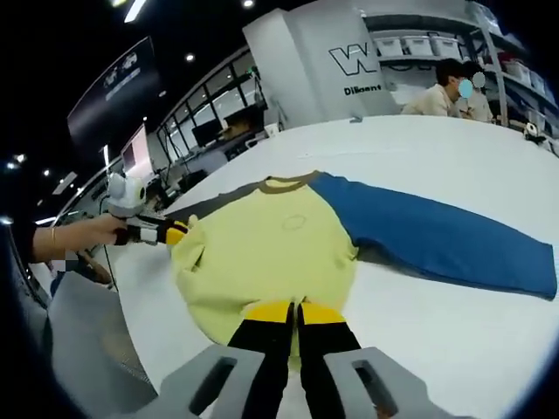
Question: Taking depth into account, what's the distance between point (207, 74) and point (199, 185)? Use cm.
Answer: 437.3 cm.

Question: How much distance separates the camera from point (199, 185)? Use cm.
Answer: 68.1 cm.

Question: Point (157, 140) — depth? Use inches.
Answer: 182.4 in.

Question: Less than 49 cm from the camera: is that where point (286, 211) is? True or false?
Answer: True.

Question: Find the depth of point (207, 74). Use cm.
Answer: 308.3 cm.

